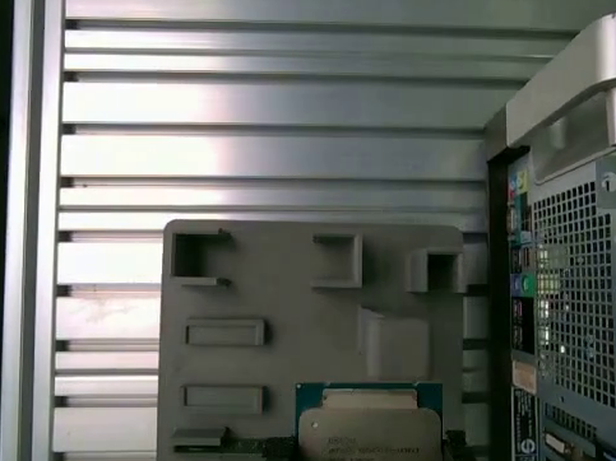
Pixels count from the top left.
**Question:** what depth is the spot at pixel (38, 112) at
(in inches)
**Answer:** 15.4 in

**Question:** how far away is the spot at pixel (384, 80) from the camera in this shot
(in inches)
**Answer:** 15.3 in

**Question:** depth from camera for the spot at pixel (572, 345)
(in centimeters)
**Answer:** 26.5 cm

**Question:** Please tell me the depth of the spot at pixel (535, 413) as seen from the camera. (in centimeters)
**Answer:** 34.1 cm

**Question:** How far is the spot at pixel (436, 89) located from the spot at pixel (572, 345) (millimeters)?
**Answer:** 216 mm

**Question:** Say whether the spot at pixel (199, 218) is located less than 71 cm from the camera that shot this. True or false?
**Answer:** True

